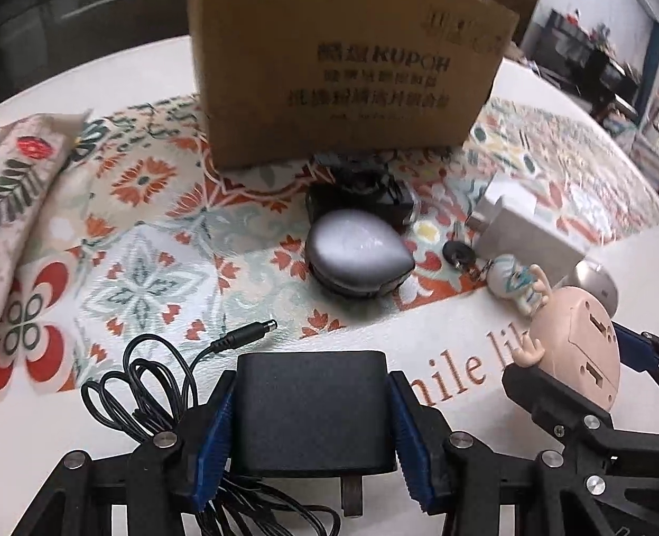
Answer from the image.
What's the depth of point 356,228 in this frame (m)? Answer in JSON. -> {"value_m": 0.17}
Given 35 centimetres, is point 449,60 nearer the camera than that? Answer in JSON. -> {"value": true}
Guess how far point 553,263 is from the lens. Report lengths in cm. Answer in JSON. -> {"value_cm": 18}
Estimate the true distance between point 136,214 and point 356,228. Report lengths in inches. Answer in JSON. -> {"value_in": 6}
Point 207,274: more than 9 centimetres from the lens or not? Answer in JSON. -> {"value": true}
